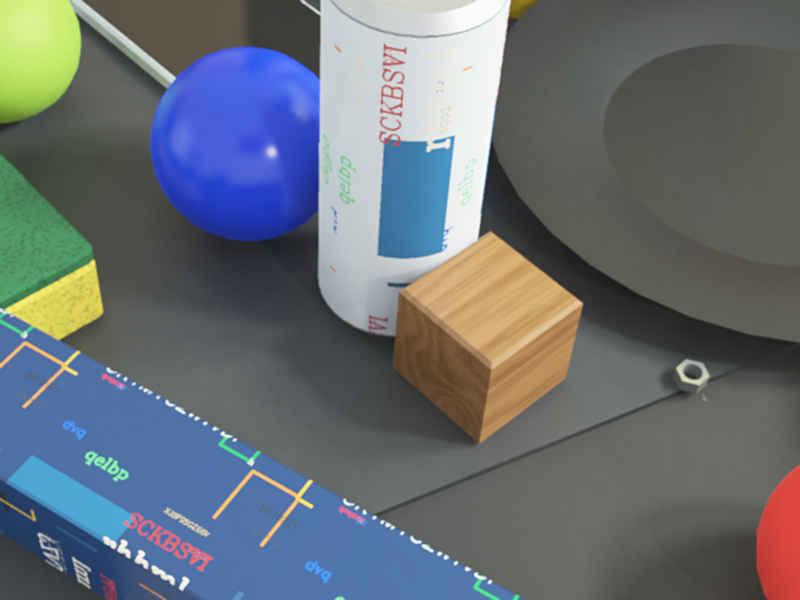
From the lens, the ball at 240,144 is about 0.436 m away.
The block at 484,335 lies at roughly 0.408 m from the camera.
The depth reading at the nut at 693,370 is 0.454 m.
